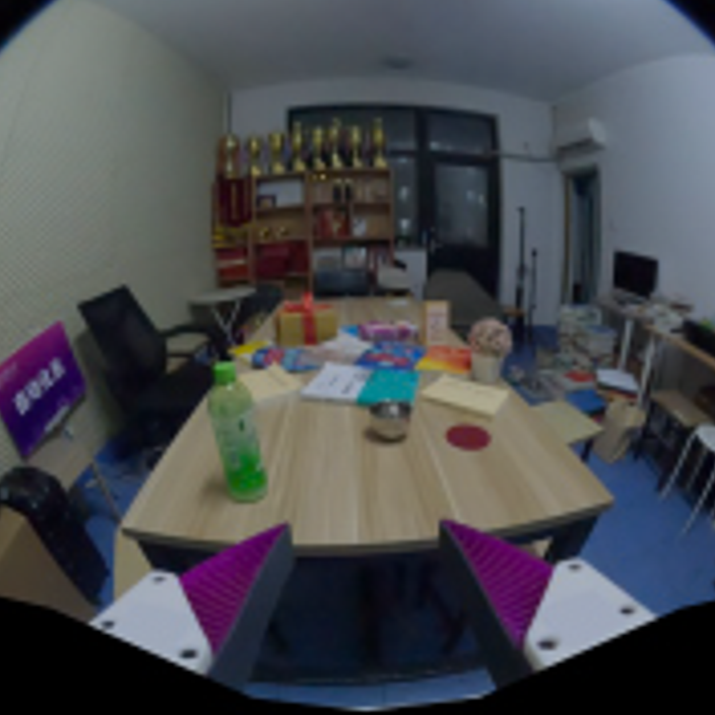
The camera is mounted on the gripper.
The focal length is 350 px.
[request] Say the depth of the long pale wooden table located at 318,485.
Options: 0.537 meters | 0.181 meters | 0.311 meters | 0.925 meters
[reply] 0.537 meters
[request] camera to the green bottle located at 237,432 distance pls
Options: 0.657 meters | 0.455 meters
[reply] 0.455 meters
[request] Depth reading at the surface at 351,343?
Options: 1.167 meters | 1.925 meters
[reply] 1.167 meters
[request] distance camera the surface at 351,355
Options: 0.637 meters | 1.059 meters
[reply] 1.059 meters
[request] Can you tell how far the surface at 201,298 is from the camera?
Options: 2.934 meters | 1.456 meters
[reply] 2.934 meters
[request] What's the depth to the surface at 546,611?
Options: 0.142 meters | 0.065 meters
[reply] 0.065 meters
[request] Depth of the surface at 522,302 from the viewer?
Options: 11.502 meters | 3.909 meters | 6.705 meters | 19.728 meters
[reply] 3.909 meters
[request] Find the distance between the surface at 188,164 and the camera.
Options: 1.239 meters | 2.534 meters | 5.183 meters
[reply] 2.534 meters
